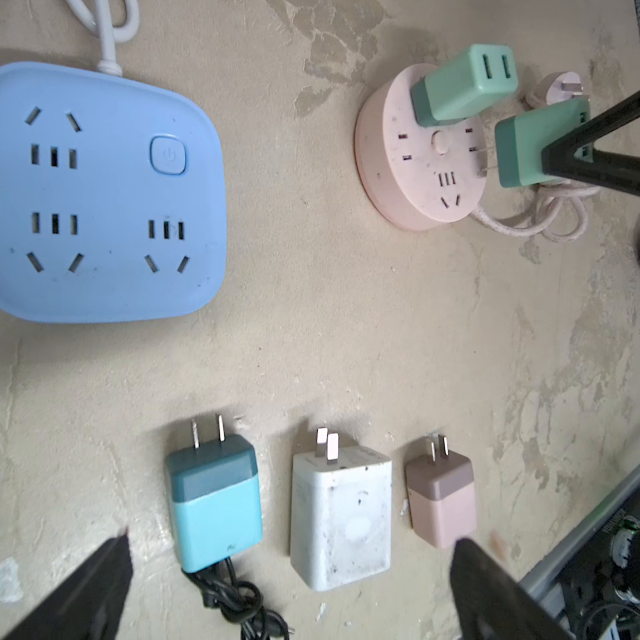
[request] 10 inches forward along the gripper axis — would that still leave it short of the round pink power strip?
[reply] No.
[request] Horizontal alignment with the mint green plug at (474, 79) requires moving which way, left or right?
[reply] Right.
[request] Which way is the round pink power strip from the fingertips, left or right, and how far?
[reply] Right by 3.3 inches.
[request] how far till the fingertips are even with the mint green plug at (474, 79)
[reply] 7.5 inches.
[request] For the gripper to line up with the round pink power strip, what vertical move in the tool frame is needed?
[reply] Up by 1.8 inches.
